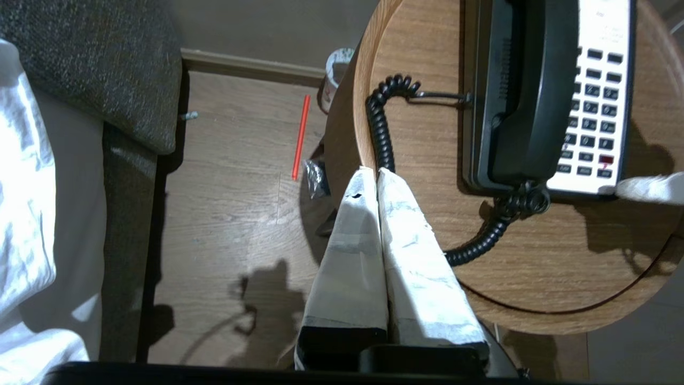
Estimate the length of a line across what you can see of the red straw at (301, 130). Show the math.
Real size ≈ 23.8 cm
Edge pixels: (293, 179), (308, 94)
Size in pixels = √((308 − 293)² + (179 − 94)²) = 86 px
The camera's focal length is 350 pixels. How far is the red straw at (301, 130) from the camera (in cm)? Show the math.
Depth = focal length × real size ÷ size in pixels = 350 × 23.8 ÷ 86 = 96.9 cm
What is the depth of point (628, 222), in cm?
37.3
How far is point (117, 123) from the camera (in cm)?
47.1
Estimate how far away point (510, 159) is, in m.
0.290
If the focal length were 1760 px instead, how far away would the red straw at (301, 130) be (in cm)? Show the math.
Depth = focal length × real size ÷ size in pixels = 1760 × 23.8 ÷ 86 = 487.1 cm
